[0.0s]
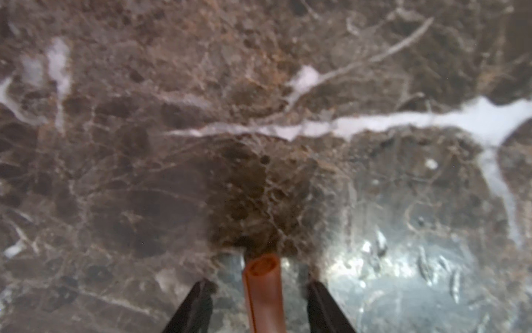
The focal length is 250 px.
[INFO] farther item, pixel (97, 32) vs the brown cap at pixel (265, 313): brown cap at pixel (265, 313)
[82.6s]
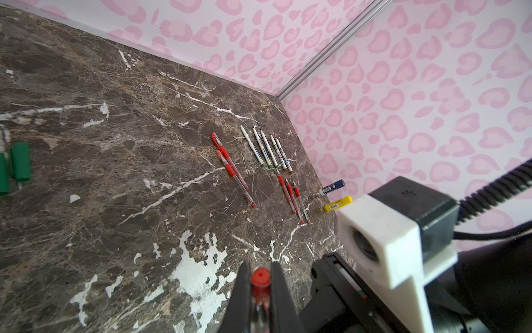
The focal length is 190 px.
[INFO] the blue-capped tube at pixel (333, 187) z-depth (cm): 70
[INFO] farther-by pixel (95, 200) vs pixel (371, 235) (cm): 16
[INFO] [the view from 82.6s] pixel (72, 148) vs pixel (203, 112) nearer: pixel (72, 148)
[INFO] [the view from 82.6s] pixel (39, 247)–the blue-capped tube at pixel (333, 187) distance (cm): 72
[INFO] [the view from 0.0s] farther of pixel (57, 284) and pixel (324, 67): pixel (57, 284)
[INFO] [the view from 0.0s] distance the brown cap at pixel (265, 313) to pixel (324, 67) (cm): 8
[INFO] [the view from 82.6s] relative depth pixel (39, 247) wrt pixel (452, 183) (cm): -40
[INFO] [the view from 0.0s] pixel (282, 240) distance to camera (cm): 9
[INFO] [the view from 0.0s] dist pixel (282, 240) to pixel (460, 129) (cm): 7
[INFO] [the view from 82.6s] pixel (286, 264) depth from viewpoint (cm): 44
